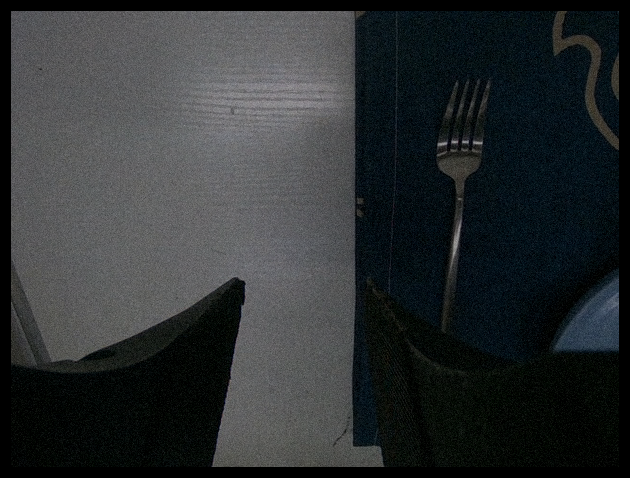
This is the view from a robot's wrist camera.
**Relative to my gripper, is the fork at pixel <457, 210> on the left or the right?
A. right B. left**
A

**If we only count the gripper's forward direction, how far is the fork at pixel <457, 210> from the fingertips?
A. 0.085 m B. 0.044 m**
A

